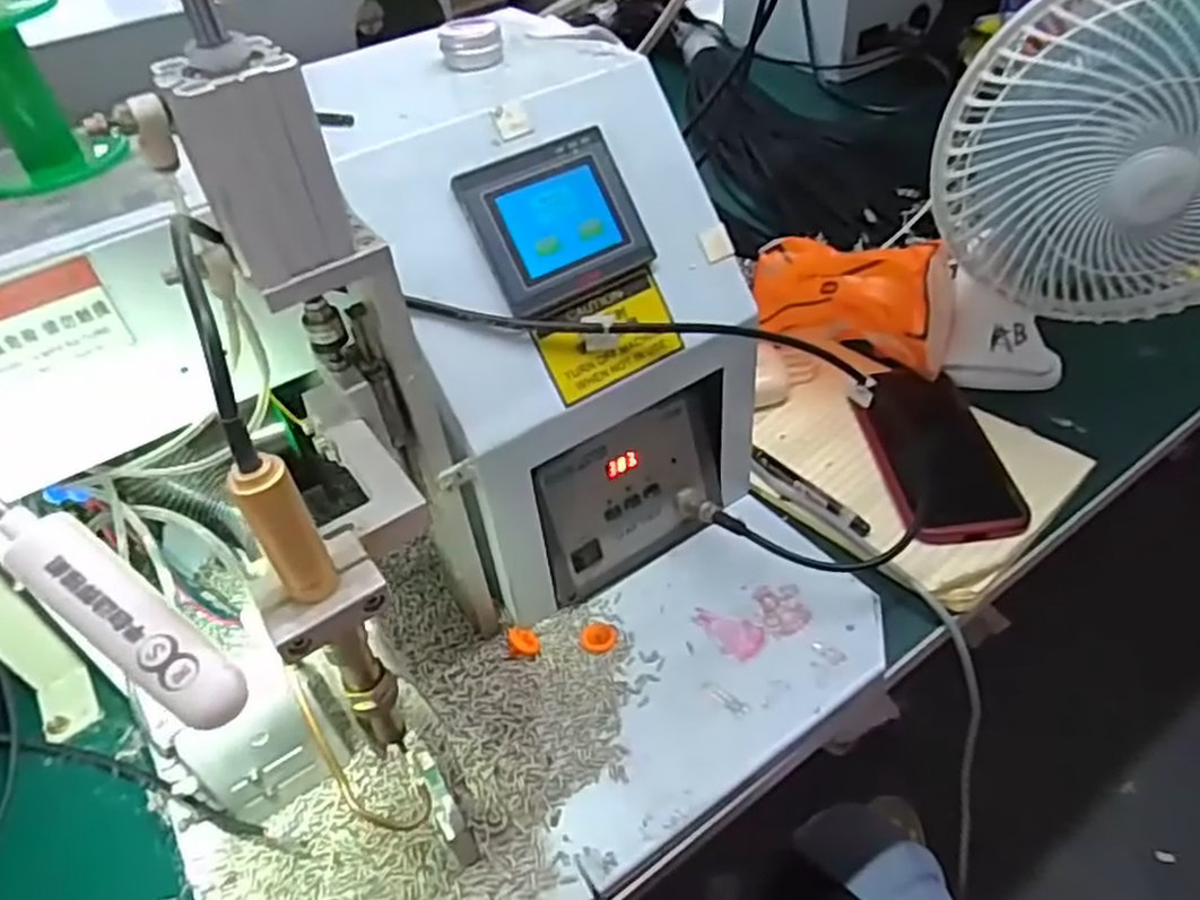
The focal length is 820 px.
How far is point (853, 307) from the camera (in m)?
0.597
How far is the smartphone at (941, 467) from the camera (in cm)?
60.1
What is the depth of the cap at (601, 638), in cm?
49.7
